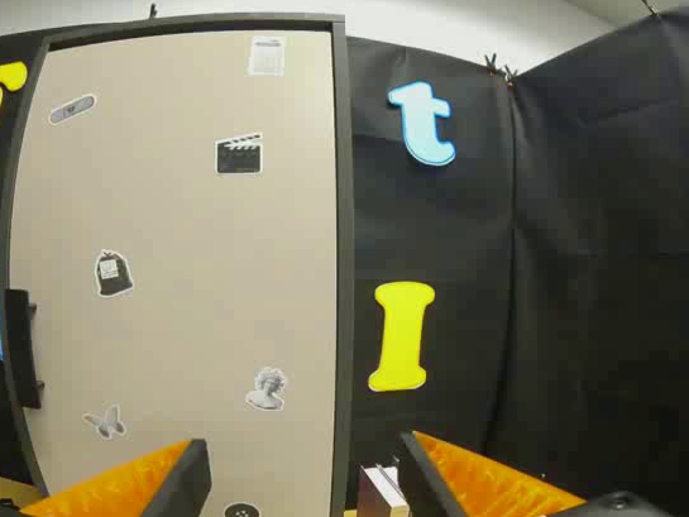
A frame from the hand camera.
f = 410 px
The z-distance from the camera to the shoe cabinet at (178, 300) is 15.1 inches.
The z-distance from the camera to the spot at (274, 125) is 15.8 inches.
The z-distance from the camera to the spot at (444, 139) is 45.1 inches.
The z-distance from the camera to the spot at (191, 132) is 15.4 inches.
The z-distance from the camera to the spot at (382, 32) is 46.5 inches.
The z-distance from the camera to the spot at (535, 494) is 3.5 inches.
